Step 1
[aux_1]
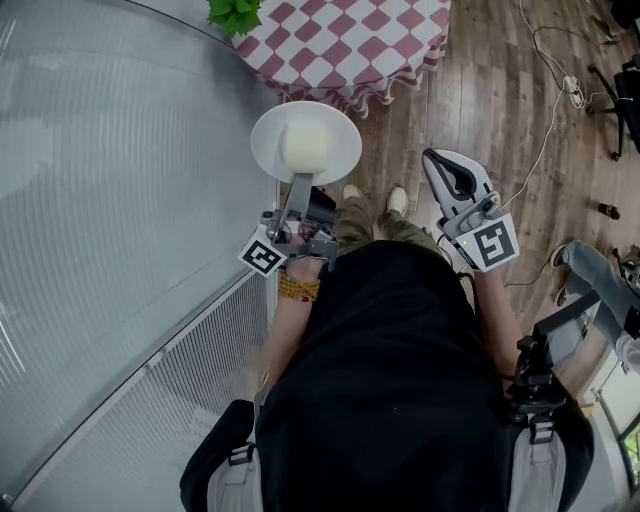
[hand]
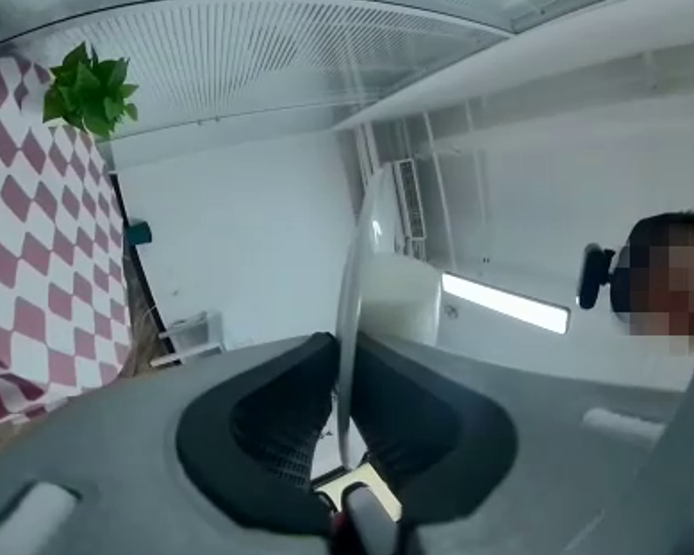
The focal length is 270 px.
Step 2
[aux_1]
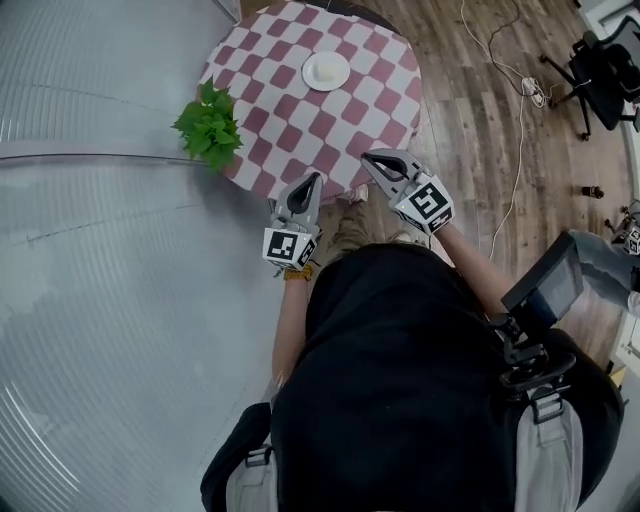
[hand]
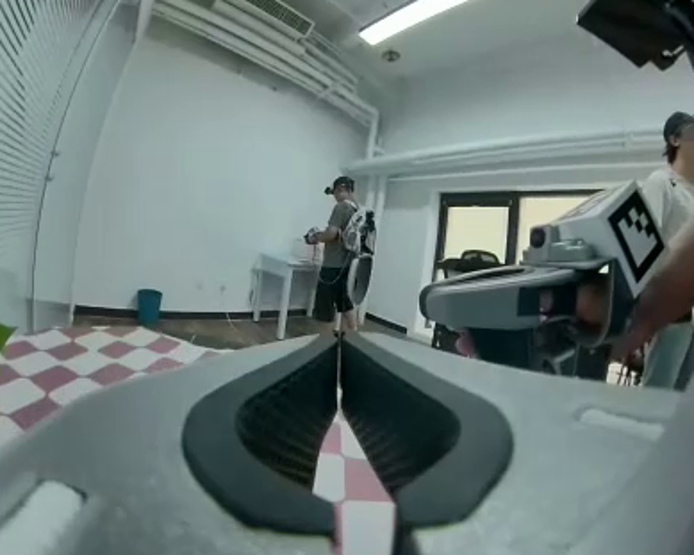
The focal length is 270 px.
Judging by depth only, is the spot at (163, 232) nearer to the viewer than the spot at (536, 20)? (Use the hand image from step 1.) no
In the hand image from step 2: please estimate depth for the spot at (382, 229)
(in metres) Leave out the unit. 3.51
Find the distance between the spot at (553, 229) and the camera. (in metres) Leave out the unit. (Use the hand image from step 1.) 2.09
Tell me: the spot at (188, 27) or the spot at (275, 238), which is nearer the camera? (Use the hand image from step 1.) spot at (188, 27)
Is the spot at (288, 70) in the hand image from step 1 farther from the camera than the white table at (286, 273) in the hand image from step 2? no
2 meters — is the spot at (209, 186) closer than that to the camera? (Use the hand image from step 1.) no
